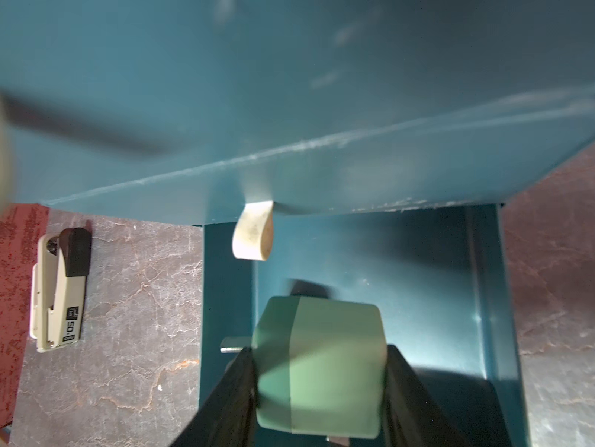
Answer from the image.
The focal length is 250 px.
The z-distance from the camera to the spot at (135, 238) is 13 inches.
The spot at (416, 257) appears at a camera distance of 7 inches.
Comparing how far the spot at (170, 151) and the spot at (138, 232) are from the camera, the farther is the spot at (138, 232).
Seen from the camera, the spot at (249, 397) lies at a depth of 3 inches.
